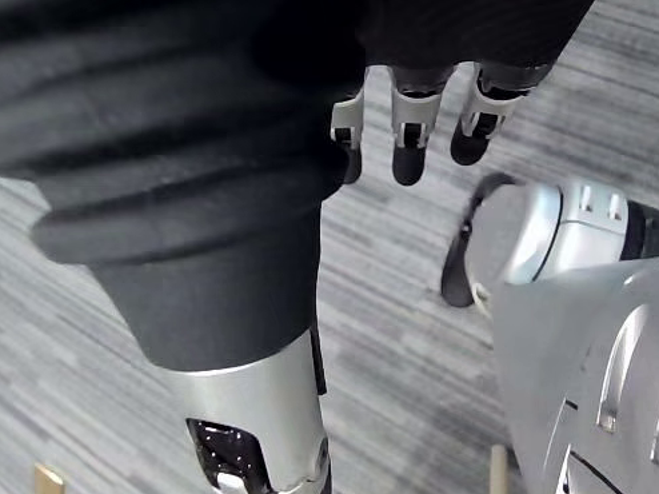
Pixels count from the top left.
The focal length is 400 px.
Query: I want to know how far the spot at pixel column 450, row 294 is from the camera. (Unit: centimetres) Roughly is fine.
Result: It's about 58 centimetres away.
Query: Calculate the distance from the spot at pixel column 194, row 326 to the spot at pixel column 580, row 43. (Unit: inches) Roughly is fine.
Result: 25 inches
